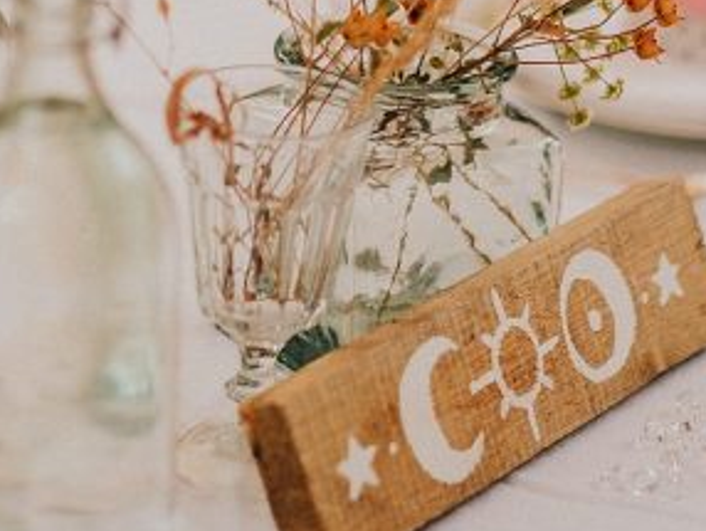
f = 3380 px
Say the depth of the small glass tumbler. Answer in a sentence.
The range from the camera to the small glass tumbler is 1246 mm.
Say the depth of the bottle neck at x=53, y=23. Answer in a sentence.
The range from the camera to the bottle neck at x=53, y=23 is 1066 mm.
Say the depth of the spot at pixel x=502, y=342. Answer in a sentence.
The range from the camera to the spot at pixel x=502, y=342 is 1268 mm.
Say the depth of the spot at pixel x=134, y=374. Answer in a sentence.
The range from the camera to the spot at pixel x=134, y=374 is 1105 mm.
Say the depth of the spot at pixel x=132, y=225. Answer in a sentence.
The range from the camera to the spot at pixel x=132, y=225 is 1094 mm.
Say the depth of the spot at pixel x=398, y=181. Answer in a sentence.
The range from the camera to the spot at pixel x=398, y=181 is 1306 mm.
